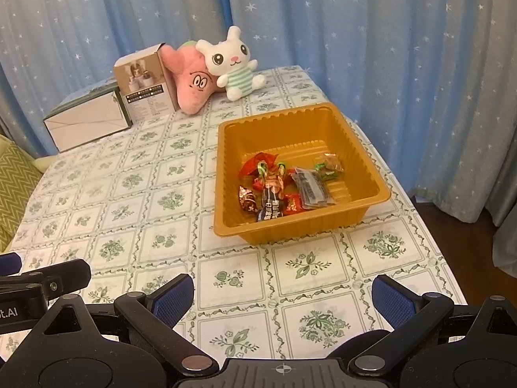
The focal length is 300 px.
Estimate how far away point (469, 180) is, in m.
1.102
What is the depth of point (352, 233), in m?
0.386
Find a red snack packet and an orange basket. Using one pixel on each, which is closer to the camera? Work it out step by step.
Red snack packet: pixel (249, 168), depth ~ 45.9 cm
Orange basket: pixel (298, 134), depth ~ 53.5 cm
Compare the depths: 45.9 < 53.5
Closer: red snack packet
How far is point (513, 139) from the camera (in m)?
0.901
